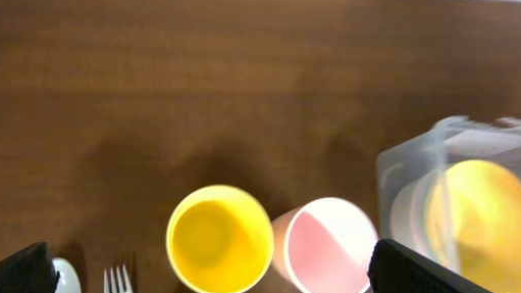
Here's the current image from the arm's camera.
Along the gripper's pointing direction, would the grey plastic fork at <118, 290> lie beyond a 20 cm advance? No
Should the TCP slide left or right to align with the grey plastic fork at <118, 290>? Left
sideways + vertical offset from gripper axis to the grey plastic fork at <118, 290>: Left by 8.6 cm; down by 17.4 cm
